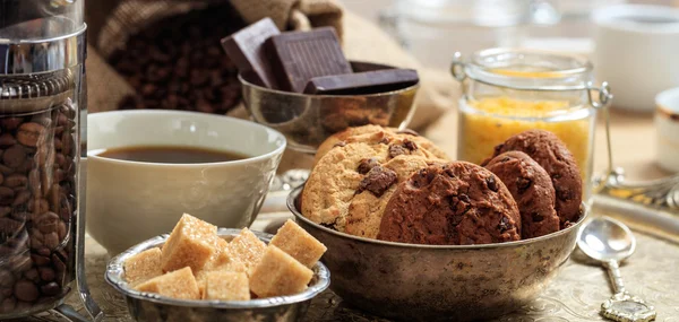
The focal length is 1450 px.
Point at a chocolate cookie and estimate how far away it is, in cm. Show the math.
Location: (450, 208)
Edges: (385, 210), (516, 206)
Size in the image = √((516 - 385)² + (210 - 206)²) = 131 px
Actual size ≈ 6.0 cm
Depth = focal length · actual size / size in the image = 1450 · 6.0 / 131 = 66.4 cm
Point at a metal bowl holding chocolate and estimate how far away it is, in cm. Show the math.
Location: (315, 84)
Edges: (224, 50), (412, 111)
Size in the image = √((412 - 224)² + (111 - 50)²) = 198 px
Actual size ≈ 11.1 cm
Depth = focal length · actual size / size in the image = 1450 · 11.1 / 198 = 81.3 cm
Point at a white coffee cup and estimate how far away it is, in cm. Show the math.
Location: (174, 185)
Edges: (88, 188), (281, 156)
Size in the image = √((281 - 88)² + (188 - 156)²) = 196 px
Actual size ≈ 9.8 cm
Depth = focal length · actual size / size in the image = 1450 · 9.8 / 196 = 72.5 cm
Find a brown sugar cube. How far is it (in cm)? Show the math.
Location: (173, 285)
Edges: (135, 287), (197, 285)
Size in the image = √((197 - 135)² + (287 - 285)²) = 62 px
Actual size ≈ 2.6 cm
Depth = focal length · actual size / size in the image = 1450 · 2.6 / 62 = 60.8 cm
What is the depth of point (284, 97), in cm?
80.5
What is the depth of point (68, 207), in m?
0.665
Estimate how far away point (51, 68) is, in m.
0.635
